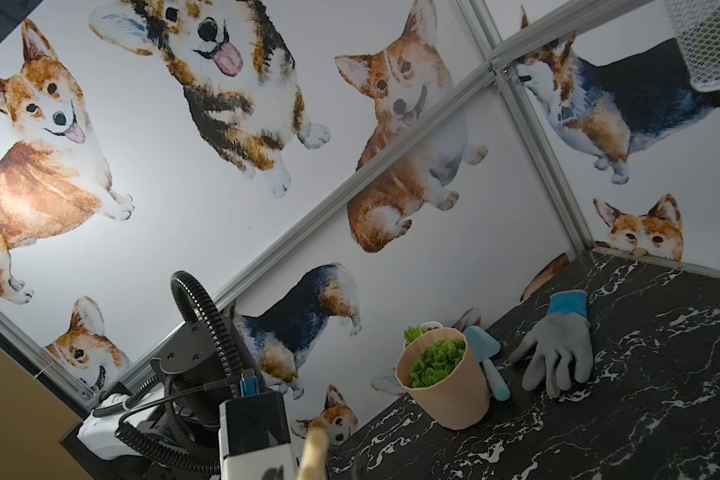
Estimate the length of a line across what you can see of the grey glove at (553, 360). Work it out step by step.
Physical size ≈ 15.7 cm
Edges: (532, 389), (585, 316)
Size in pixels = √((585 - 532)² + (389 - 316)²) = 90 px
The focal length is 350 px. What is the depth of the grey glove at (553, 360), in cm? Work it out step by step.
Distance = focal length · physical size / size in pixels = 350 · 15.7 / 90 = 61.1 cm
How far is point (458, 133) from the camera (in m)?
0.69
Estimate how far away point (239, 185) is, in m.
0.67
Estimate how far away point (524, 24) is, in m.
0.57
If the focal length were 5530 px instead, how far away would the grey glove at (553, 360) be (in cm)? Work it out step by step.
Distance = focal length · physical size / size in pixels = 5530 · 15.7 / 90 = 964.7 cm
